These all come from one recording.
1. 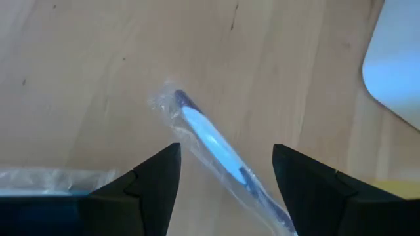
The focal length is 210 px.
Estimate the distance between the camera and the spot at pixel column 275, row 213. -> 144 mm
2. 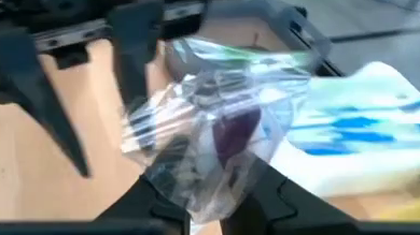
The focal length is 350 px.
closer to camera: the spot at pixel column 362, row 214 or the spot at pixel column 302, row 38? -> the spot at pixel column 362, row 214
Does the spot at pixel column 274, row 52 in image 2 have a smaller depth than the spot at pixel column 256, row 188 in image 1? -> no
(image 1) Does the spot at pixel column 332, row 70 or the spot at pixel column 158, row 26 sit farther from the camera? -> the spot at pixel column 332, row 70
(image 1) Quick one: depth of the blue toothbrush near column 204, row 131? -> 131 mm
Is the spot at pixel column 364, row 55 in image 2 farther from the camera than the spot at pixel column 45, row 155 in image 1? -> yes
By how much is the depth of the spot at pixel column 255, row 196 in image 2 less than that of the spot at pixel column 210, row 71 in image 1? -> 71 mm
